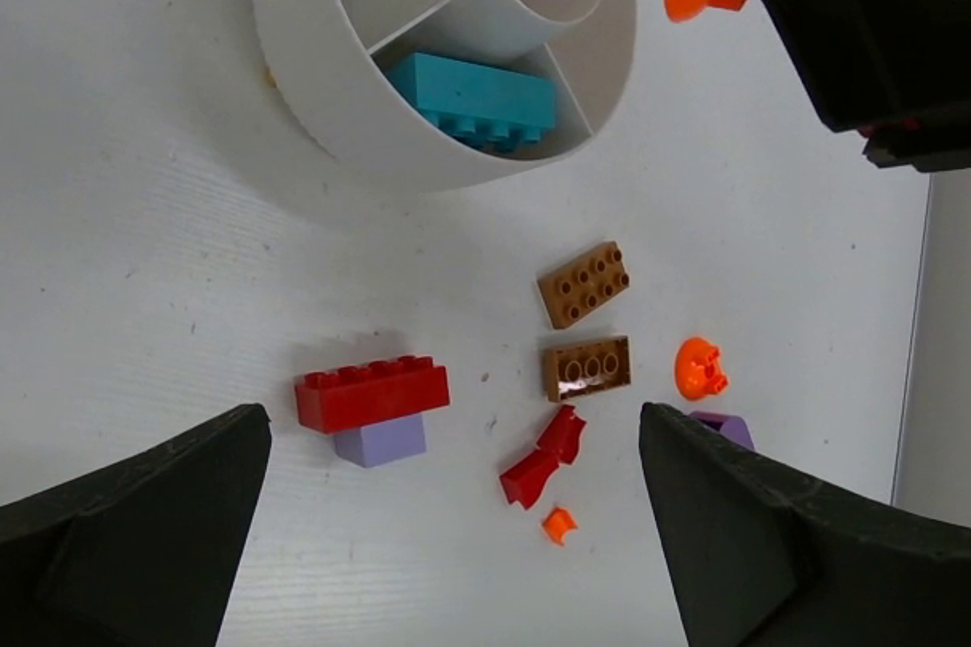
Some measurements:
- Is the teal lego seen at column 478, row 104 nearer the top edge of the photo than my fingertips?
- Yes
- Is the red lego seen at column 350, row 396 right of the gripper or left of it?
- Left
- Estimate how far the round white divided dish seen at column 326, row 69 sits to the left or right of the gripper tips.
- 4.5 cm to the left
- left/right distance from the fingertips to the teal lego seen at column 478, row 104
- 0.8 cm to the right
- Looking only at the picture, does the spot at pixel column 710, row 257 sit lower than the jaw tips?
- No
